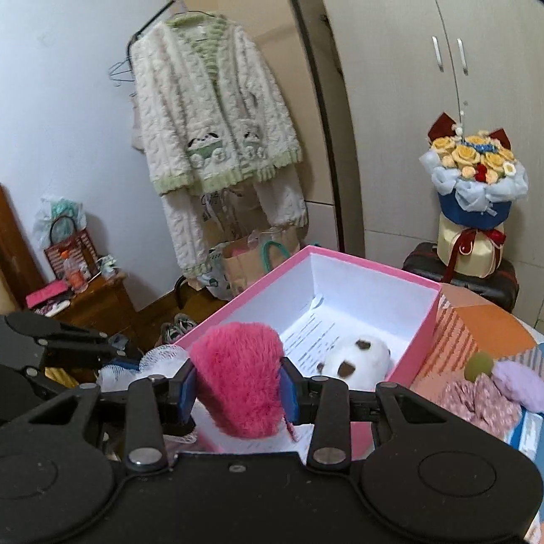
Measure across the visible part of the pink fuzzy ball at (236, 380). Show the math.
Real size ≈ 5.3 cm
Edges: (236, 322), (237, 437)
Size in pixels = √((237 − 236)² + (437 − 322)²) = 115 px
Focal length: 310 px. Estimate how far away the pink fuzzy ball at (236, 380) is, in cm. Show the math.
Distance = focal length × real size / size in pixels = 310 × 5.3 / 115 = 14.3 cm
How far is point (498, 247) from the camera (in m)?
0.547
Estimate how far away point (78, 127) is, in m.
1.155
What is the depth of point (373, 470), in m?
0.049
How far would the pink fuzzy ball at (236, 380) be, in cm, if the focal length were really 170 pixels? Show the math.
Distance = focal length × real size / size in pixels = 170 × 5.3 / 115 = 7.8 cm
